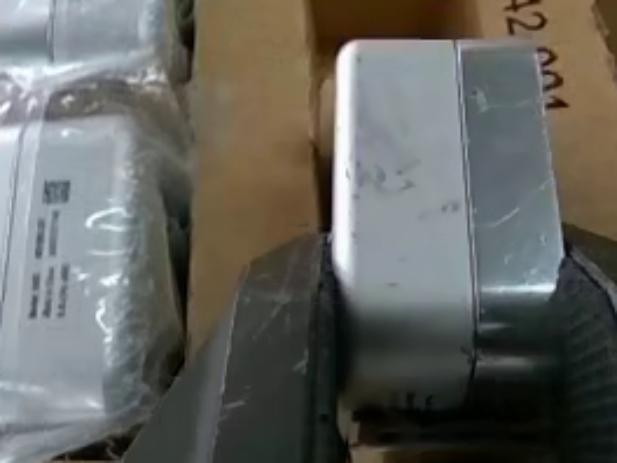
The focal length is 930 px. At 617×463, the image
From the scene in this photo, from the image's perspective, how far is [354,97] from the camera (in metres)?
0.10

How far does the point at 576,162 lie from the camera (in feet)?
0.40

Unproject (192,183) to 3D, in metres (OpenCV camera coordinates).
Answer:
(-0.015, -0.006, 0.120)

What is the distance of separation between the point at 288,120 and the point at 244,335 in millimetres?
52

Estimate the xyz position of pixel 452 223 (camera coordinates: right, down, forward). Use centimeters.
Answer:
(1.4, -0.1, 8.9)

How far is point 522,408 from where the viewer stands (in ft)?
0.31

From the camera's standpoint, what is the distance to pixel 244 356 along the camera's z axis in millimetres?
77

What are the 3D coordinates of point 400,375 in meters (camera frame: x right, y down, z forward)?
(0.009, 0.014, 0.092)

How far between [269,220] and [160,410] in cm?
4.6

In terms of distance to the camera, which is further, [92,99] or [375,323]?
[92,99]

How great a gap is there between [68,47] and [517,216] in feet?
0.21

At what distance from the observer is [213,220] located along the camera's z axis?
0.12 m

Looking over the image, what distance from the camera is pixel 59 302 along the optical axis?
10.0 cm

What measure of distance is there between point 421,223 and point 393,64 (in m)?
0.02

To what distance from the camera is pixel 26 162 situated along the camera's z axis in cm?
10.9

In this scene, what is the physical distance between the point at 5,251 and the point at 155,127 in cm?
2.5

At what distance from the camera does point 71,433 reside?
0.10m

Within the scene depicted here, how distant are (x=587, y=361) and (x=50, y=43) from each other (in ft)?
0.26

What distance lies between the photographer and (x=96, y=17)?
121 mm
